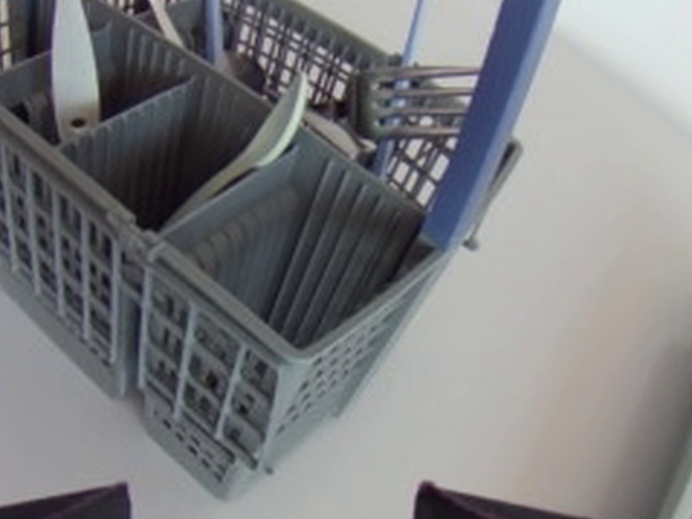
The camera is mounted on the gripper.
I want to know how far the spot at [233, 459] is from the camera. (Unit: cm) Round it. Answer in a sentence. The range from the camera to the spot at [233, 459] is 21 centimeters.
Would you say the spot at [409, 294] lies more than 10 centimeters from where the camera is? Yes.
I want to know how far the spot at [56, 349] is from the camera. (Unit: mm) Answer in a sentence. The spot at [56, 349] is at a depth of 268 millimeters.
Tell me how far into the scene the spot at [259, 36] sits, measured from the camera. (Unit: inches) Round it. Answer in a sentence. From the lens, the spot at [259, 36] is about 12 inches away.
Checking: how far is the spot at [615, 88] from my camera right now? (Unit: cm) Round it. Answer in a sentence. The spot at [615, 88] lies at roughly 63 centimeters from the camera.
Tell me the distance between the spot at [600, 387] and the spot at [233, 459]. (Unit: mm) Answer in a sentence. Measured point to point, the spot at [600, 387] and the spot at [233, 459] are 231 millimeters apart.
